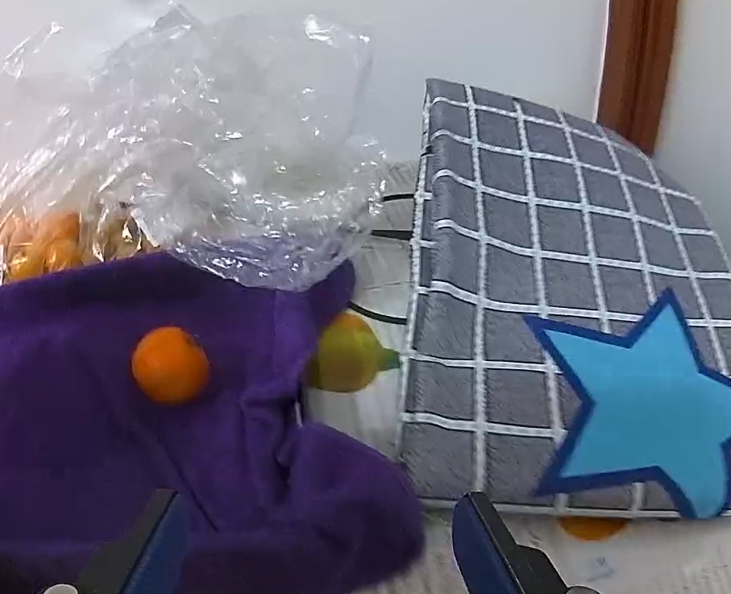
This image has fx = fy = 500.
**In terms of depth, which comes first from the camera: the spot at (429,346) or the spot at (594,58)?**
the spot at (429,346)

**What's nearer the camera in this picture, the spot at (115,55) or the blue star at pixel (652,403)?**
the blue star at pixel (652,403)

**From where the camera is, is the spot at (299,78) the more distant one compared to the spot at (651,446)?**
yep

**Depth estimate for the spot at (152,150), please.**
about 33.5 cm

**What is the distance between the spot at (641,355) and the spot at (299,78), measured point to point?**
about 25.0 cm

